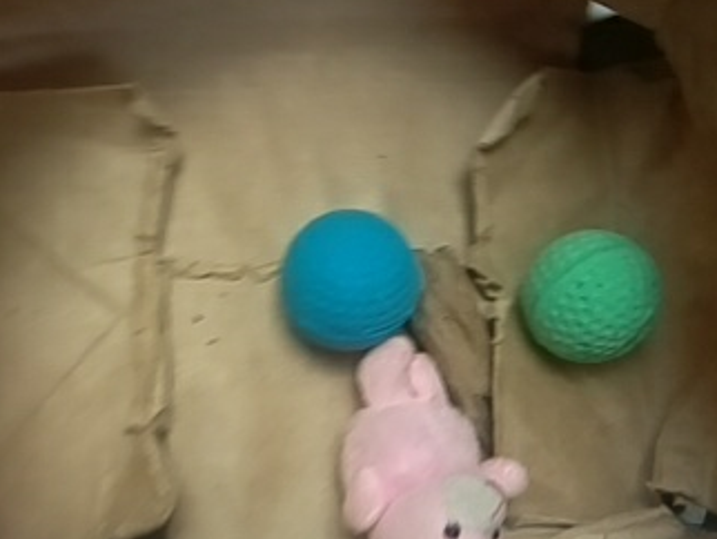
Is it the spot at 130,473 or the spot at 477,259 that's farther from the camera?
Answer:
spot at 477,259
Is it the spot at 348,45 or the spot at 141,346 that's farther from the camera?
Answer:
spot at 348,45
Is it the spot at 513,453 or the spot at 384,502 that's farther from the camera?
Answer:
spot at 513,453
